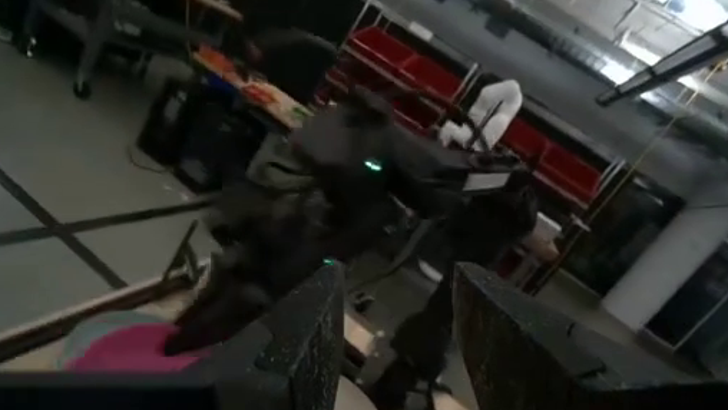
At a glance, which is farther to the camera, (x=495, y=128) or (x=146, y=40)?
(x=146, y=40)

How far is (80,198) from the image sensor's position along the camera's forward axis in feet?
7.520

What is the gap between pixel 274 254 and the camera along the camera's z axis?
1.108ft

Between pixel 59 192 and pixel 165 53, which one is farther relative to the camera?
pixel 165 53

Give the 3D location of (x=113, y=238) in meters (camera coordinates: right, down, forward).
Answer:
(-1.183, 0.160, 2.181)

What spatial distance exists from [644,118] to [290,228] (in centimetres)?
501.1

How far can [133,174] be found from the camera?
110.31 inches

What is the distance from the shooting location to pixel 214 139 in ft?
9.810

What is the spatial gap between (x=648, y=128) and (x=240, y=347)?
17.137 ft

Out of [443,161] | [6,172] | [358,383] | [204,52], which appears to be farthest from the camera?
[204,52]

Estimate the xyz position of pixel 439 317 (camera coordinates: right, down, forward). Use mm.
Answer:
(117, 175, 720)

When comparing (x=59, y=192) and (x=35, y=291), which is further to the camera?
(x=59, y=192)

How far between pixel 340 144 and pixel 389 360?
0.569 m

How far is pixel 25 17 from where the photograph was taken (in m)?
3.268

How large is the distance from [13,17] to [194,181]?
184.5cm

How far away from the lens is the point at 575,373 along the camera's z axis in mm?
59

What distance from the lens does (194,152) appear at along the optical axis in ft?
10.019

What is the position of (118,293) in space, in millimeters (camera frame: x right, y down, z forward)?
(-332, 119, 622)

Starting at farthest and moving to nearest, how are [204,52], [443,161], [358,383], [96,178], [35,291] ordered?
1. [204,52]
2. [96,178]
3. [35,291]
4. [358,383]
5. [443,161]

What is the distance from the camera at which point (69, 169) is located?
8.039 feet

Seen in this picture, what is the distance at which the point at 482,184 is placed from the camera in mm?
444

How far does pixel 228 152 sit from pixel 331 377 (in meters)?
3.102

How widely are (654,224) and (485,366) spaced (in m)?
5.277
